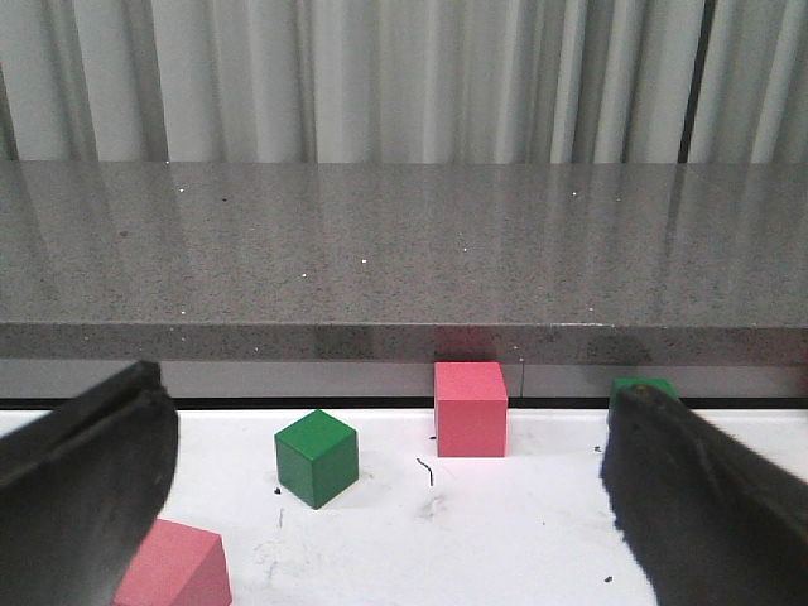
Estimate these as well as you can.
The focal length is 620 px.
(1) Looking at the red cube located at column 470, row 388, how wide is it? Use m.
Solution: around 0.060 m
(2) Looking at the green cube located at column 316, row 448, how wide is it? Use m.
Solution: around 0.075 m
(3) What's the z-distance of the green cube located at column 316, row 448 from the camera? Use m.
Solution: around 0.474 m
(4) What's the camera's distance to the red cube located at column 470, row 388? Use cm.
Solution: around 52.9 cm
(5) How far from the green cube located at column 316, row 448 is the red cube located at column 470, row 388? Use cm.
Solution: around 14.0 cm
